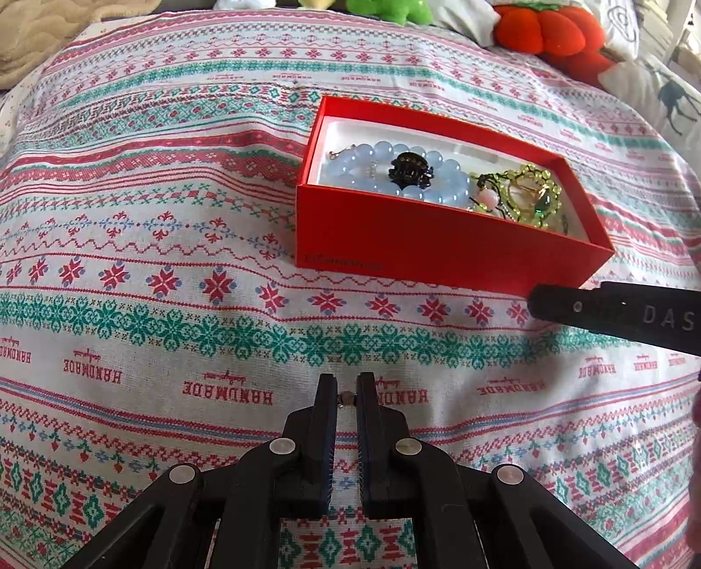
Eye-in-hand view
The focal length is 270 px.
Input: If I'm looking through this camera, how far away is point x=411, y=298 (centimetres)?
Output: 17.1 centimetres
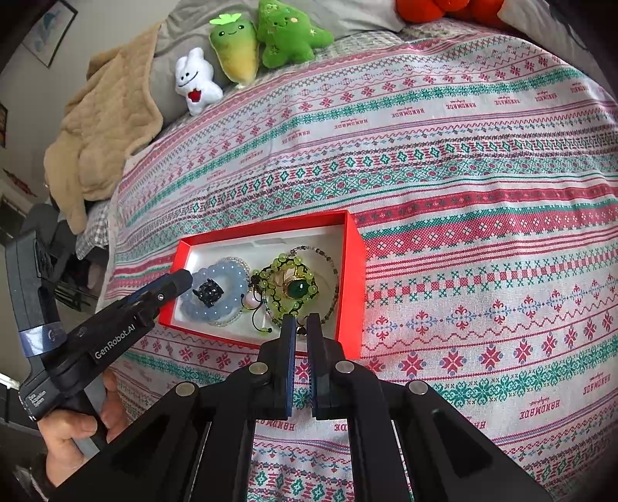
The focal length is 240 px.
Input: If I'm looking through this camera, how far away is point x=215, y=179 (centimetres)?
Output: 32.9 centimetres
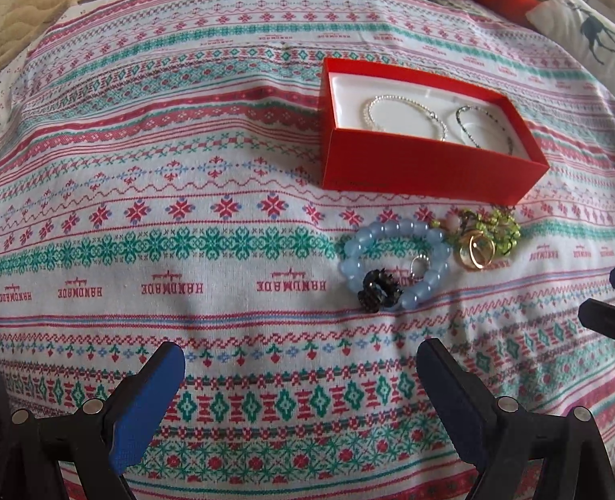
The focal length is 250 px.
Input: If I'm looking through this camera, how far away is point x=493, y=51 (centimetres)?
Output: 32.7 centimetres
